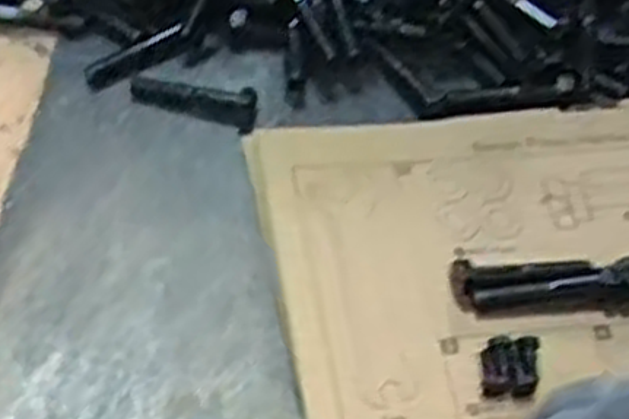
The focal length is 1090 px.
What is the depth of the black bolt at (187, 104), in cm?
50.4
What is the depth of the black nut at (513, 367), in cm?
43.2
